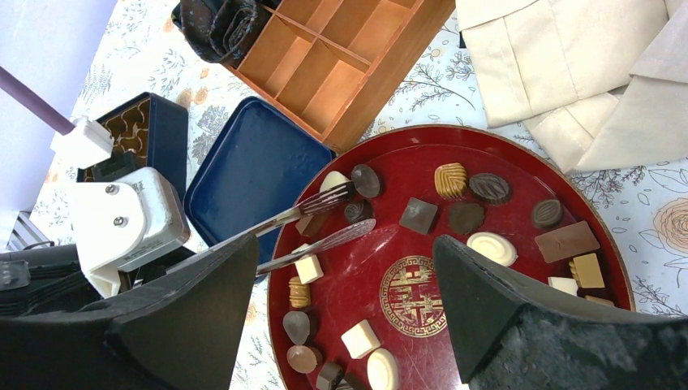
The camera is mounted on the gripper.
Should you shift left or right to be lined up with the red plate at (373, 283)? Confirmed: right.
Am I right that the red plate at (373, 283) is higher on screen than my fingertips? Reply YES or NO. NO.
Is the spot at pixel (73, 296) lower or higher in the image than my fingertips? The spot at pixel (73, 296) is lower in the image.
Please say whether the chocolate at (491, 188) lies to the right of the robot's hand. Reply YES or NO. YES.
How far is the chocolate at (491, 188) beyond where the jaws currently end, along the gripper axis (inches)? Around 4.3 in to go.
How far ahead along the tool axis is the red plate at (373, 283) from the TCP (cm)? It's 7.0 cm.
